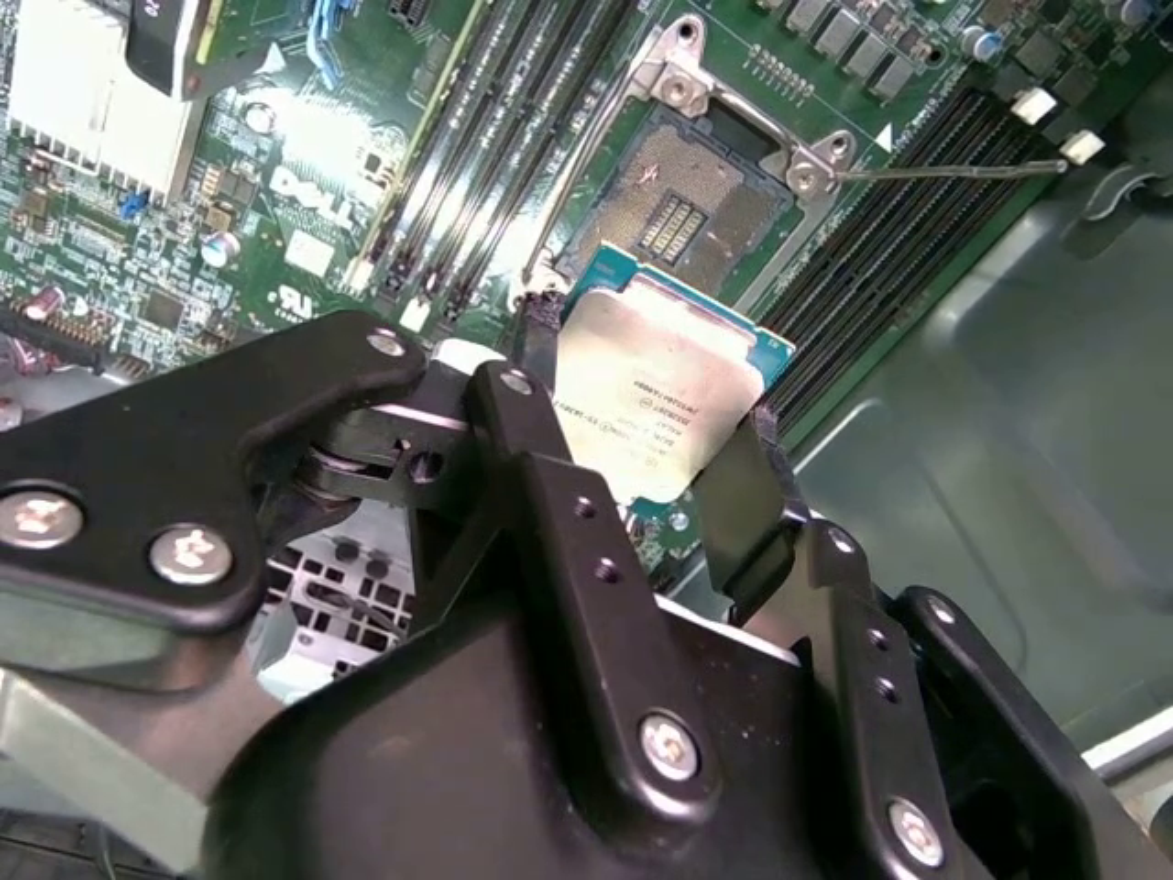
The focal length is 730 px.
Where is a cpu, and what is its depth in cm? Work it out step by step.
Location: (677, 367)
Edge pixels: (558, 338), (731, 435)
Size in pixels = √((731 - 558)² + (435 - 338)²) = 198 px
True size ≈ 4.2 cm
Distance = focal length × true size / size in pixels = 730 × 4.2 / 198 = 15.5 cm
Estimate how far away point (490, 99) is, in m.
0.20
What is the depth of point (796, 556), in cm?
12.2
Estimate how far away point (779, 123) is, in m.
0.21
